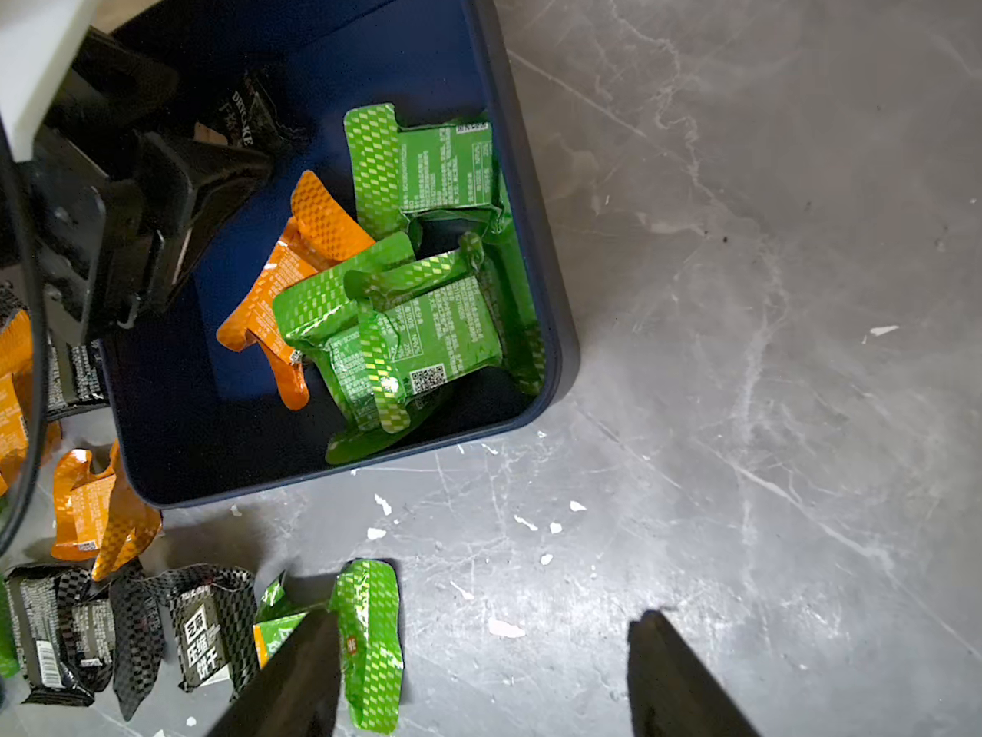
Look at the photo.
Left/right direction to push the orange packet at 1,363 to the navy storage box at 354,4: right.
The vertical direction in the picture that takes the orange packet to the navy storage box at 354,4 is up.
